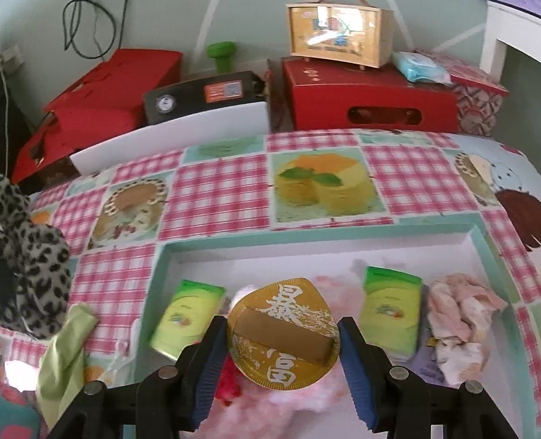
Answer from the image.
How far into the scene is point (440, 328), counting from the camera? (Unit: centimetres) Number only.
13.8
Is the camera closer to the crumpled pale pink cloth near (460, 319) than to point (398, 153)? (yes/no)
Yes
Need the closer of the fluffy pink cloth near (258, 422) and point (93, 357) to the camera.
fluffy pink cloth near (258, 422)
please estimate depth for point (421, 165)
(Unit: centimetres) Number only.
29.5
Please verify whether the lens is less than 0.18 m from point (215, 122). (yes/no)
No
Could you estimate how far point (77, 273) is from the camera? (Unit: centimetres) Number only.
25.7
